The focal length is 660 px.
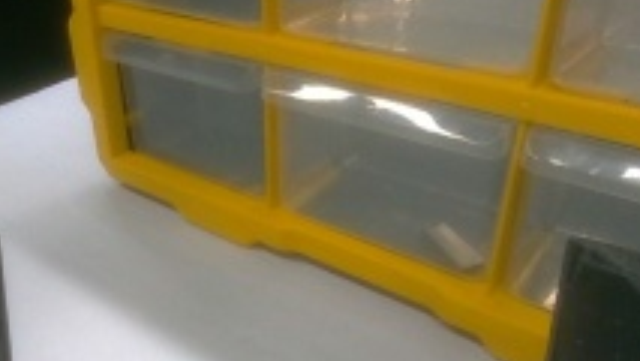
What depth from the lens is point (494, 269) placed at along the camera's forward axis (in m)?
0.29

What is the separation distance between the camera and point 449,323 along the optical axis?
31.9cm

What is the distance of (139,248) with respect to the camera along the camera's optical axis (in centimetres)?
36.3

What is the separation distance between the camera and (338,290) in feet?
1.11

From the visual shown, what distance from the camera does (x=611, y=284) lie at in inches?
3.52

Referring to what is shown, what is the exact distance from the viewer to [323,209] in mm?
343

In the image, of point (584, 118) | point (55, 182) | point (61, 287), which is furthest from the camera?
point (55, 182)

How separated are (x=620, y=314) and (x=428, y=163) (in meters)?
0.21

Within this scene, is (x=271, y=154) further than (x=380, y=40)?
Yes

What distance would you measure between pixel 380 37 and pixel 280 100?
55mm

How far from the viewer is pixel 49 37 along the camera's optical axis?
566mm

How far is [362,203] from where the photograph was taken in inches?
12.88

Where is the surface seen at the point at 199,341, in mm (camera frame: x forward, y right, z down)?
(299, -57, 76)

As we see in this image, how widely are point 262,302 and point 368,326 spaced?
53 mm

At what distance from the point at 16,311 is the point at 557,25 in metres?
0.27

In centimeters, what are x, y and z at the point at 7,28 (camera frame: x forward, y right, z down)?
(52.9, -26.5, -13.0)

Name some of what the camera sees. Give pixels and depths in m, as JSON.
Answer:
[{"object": "bottom drawer", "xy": [455, 248], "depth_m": 0.306}]

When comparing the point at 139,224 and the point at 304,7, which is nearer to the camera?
the point at 304,7
